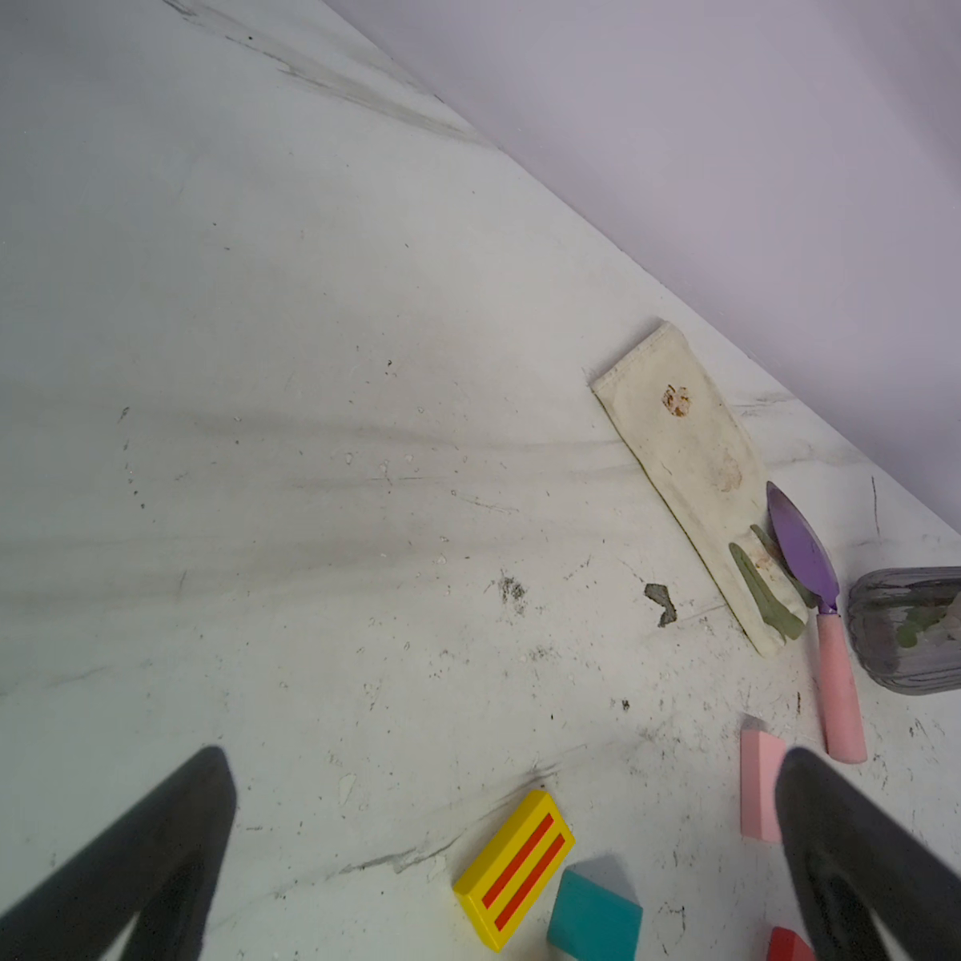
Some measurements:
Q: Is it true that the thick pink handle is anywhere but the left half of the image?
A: yes
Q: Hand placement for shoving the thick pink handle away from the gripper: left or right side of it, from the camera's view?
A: left
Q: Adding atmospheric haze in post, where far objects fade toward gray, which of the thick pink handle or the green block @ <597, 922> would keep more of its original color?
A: the green block
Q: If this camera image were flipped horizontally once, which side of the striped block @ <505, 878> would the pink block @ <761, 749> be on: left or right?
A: left
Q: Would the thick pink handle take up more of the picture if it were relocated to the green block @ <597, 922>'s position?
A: yes
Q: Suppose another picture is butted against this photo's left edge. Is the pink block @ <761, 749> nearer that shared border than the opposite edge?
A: no
